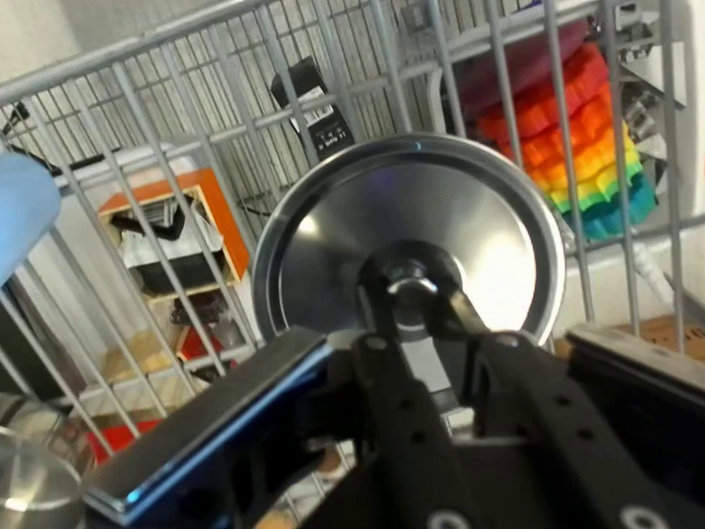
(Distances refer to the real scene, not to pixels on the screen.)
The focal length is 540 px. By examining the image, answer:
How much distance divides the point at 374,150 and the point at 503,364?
9.4 centimetres

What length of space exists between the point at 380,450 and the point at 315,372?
2.9 cm

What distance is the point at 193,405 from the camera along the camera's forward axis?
9.7 cm

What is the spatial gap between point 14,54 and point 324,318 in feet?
2.924

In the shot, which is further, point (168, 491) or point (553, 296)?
point (553, 296)

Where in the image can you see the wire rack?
(49, 79)

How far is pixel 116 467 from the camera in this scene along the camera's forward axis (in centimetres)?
8.1

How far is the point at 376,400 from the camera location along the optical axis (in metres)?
0.099

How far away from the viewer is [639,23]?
1.919ft

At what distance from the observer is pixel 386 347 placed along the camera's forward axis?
0.407ft

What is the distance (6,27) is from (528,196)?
928 mm

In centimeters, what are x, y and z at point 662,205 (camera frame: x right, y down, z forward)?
(36.0, -6.9, 65.0)

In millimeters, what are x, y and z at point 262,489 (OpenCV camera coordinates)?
(-17, 43, 103)

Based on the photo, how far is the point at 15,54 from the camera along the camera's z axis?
2.716 ft

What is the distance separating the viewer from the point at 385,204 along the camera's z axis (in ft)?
0.619

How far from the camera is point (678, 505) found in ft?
0.249

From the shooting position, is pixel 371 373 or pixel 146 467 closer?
pixel 146 467
